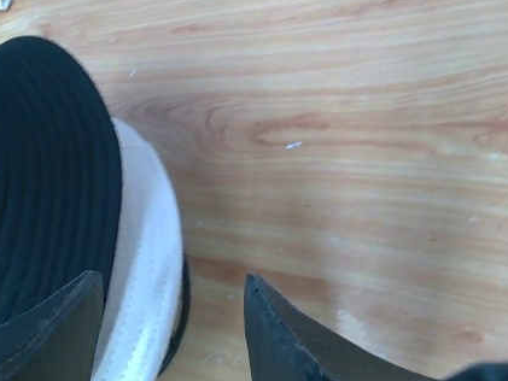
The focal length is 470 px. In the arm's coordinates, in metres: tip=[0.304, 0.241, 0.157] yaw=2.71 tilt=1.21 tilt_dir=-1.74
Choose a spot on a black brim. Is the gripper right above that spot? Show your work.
Black brim: pixel (48, 204)
Where the gripper would land: (324, 315)
Error right in the image ~ -0.061 m
Error up in the image ~ 0.038 m
Image right, in the arm's axes = (cos(yaw), sin(yaw)) = (cos(2.71), sin(2.71)) = (-0.908, 0.418)
Image up, in the arm's axes = (-sin(yaw), cos(yaw)) = (-0.418, -0.908)
Move = error right * image right + error up * image up = -0.061 * (-0.908, 0.418) + 0.038 * (-0.418, -0.908) = (0.040, -0.060) m
Goal = tip + move = (0.304, 0.241) + (0.040, -0.060) = (0.344, 0.181) m
Distance to move = sqrt(0.040**2 + (-0.060)**2) = 0.072 m
Lined up (within 0.02 m)? 0.072 >= 0.02, so no
